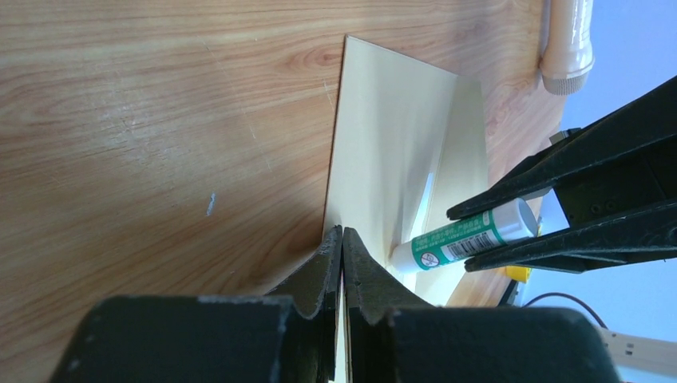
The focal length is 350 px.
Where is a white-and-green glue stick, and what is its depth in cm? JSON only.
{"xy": [467, 238], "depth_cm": 16.4}
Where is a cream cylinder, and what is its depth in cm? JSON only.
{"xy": [568, 44], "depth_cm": 33.8}
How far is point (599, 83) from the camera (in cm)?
62.8
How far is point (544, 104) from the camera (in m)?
0.467
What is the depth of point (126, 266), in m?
0.086
